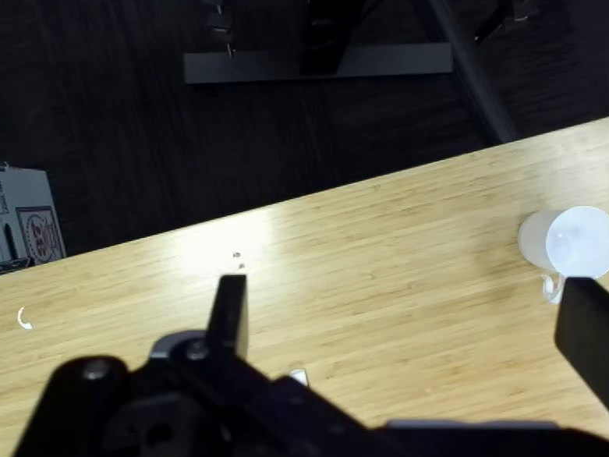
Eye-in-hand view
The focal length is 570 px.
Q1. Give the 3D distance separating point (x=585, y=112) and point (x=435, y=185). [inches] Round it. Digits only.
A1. 37

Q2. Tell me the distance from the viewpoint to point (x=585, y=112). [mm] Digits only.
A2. 1392

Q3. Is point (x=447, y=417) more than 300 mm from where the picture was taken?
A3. Yep.

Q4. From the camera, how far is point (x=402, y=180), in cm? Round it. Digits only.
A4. 64

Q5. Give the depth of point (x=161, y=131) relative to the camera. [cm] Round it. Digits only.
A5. 141

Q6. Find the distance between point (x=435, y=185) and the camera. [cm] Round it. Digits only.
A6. 64

